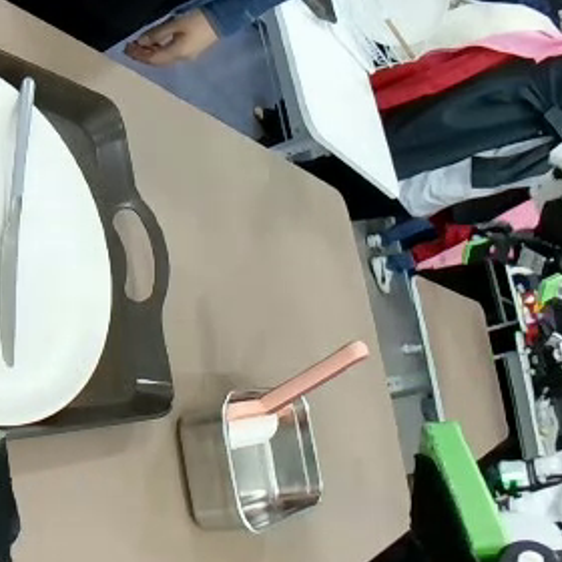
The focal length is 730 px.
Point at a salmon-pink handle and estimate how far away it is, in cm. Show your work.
Pixel: (346, 358)
Endpoints: (229, 420), (368, 348)
Size in the image = √((368 - 229)² + (420 - 348)²) = 157 px
Actual size ≈ 13.7 cm
Distance = focal length × actual size / size in the image = 730 × 13.7 / 157 = 63.7 cm
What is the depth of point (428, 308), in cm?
211.8
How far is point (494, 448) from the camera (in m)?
2.606
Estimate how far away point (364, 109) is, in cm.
168.3
